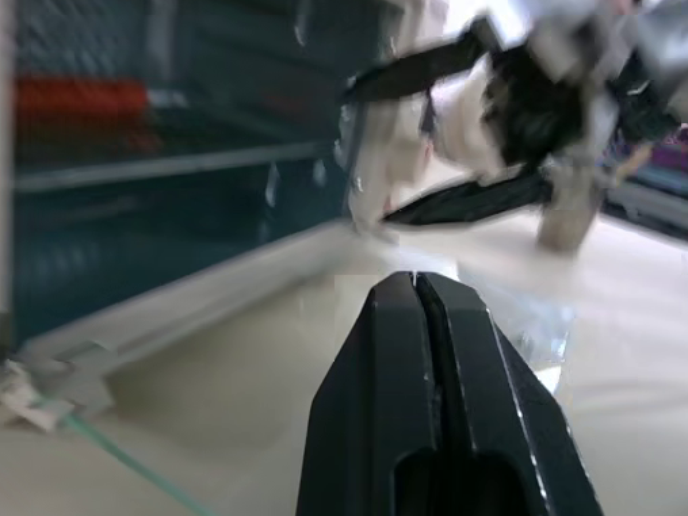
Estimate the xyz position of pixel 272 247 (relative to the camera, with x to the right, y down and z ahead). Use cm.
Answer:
(-4.6, -0.7, 34.9)

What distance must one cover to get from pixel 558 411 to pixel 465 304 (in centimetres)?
2.0

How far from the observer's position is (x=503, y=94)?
0.260 m

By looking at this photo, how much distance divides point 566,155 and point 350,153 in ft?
0.550

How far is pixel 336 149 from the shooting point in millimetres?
375

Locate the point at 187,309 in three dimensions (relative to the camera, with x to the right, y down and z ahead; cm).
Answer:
(-7.5, 2.5, 26.2)

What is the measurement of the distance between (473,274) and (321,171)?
0.570 feet

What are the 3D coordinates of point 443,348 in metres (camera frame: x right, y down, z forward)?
(0.013, 0.012, 0.069)

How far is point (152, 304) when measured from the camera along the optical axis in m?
0.250

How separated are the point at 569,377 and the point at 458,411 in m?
0.312

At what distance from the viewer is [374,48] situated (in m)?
0.340

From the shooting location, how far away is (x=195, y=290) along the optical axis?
0.908ft

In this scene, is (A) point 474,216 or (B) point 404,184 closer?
(A) point 474,216

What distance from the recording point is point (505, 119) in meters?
0.263

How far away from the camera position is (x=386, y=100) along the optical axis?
30.3 centimetres

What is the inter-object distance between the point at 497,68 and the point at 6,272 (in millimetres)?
225

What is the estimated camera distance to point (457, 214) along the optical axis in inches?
10.34

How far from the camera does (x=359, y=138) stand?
37.4 cm

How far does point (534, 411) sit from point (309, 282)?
1.054 ft
